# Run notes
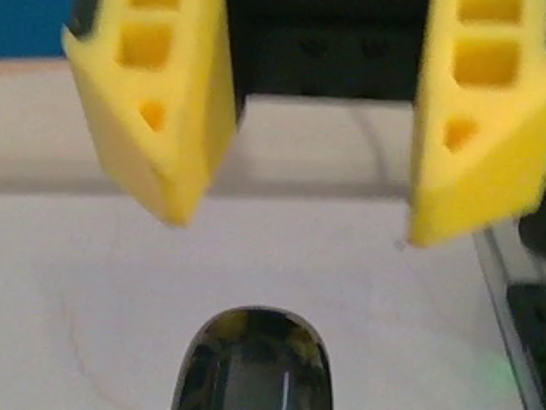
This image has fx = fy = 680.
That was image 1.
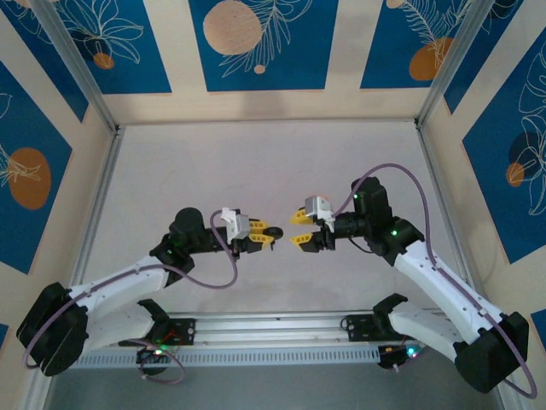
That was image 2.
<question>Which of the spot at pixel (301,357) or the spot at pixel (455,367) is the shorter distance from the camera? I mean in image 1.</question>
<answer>The spot at pixel (301,357).</answer>
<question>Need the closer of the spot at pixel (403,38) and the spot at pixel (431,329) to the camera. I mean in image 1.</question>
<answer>The spot at pixel (403,38).</answer>
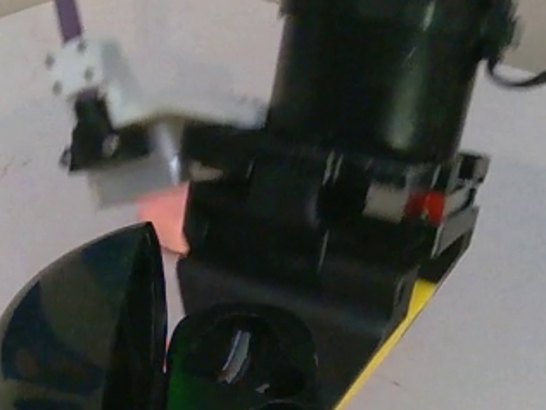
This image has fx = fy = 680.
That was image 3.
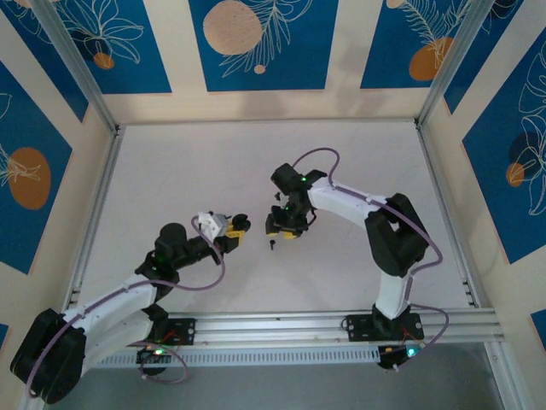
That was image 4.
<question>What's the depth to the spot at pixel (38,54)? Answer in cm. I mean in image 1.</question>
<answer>70.1 cm.</answer>
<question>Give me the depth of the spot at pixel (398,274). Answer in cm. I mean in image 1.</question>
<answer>55.4 cm.</answer>
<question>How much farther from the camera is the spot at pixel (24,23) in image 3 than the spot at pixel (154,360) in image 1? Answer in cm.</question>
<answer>19.3 cm.</answer>
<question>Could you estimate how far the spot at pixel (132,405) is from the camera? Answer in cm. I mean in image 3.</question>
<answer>7.1 cm.</answer>
